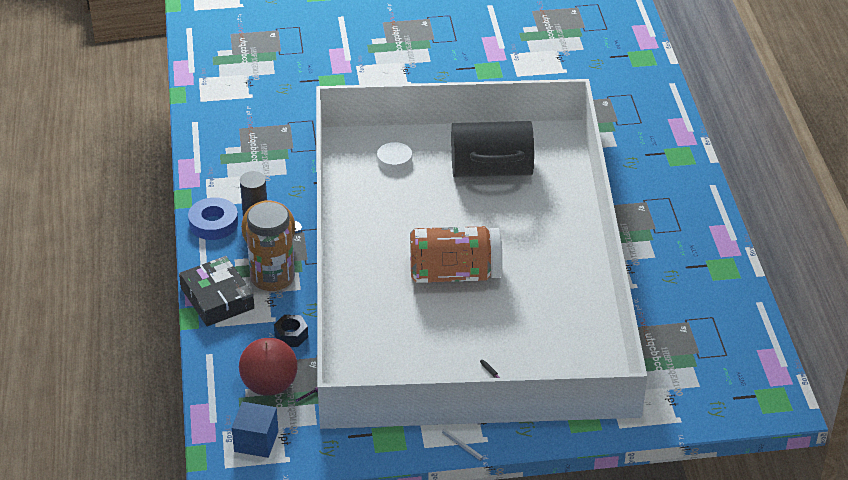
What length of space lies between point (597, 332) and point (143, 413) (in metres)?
1.035

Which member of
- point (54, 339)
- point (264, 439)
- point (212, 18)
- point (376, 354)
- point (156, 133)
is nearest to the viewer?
point (264, 439)

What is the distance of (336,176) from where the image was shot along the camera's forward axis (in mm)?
2511

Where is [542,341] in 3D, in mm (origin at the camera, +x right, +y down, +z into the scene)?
(154, 132, 2266)

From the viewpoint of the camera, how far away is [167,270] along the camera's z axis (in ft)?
10.754

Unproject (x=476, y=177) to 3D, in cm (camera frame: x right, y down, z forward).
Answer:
(7.5, -9.0, 251.0)

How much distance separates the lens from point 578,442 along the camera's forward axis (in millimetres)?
2142

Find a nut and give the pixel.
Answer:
[291, 325]

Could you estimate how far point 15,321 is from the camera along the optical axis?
3.176 metres

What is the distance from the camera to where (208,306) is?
2.275 metres

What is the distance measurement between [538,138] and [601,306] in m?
0.361

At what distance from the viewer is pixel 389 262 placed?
7.798ft

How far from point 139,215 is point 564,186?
3.846 feet

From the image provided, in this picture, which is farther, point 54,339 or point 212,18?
point 54,339

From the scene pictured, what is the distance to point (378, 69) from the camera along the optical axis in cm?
270.7

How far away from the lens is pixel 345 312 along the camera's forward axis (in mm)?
2305

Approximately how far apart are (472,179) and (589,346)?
1.195ft

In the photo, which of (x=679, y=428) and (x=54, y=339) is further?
(x=54, y=339)

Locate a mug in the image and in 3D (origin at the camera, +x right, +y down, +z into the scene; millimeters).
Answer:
(492,149), at (96, -127, 2458)
